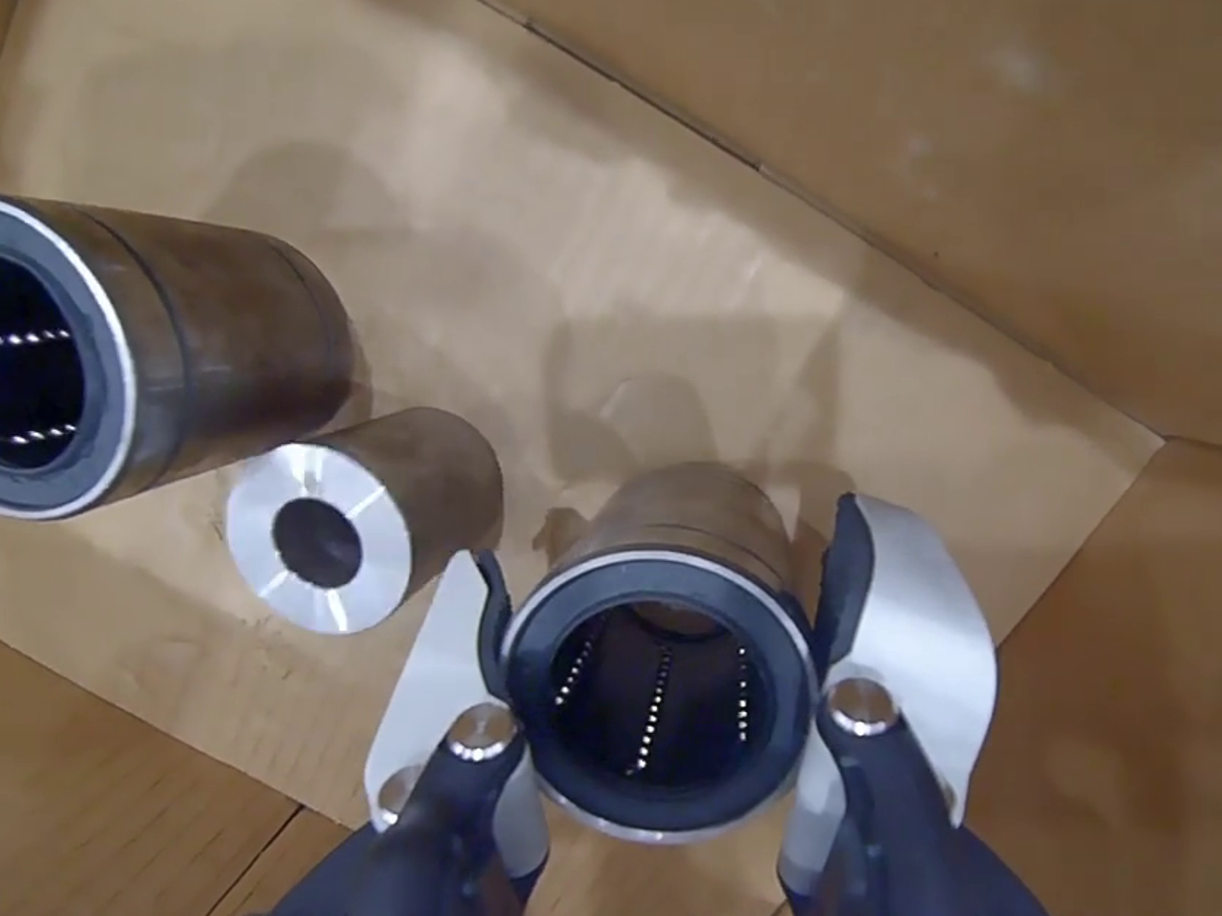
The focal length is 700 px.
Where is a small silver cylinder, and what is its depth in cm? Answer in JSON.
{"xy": [329, 539], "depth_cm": 13.5}
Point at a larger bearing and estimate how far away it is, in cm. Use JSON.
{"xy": [2, 353], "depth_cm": 12.1}
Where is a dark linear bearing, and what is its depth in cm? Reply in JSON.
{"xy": [663, 688], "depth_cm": 13.1}
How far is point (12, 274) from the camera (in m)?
0.113
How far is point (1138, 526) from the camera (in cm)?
15.4
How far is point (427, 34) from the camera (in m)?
0.145
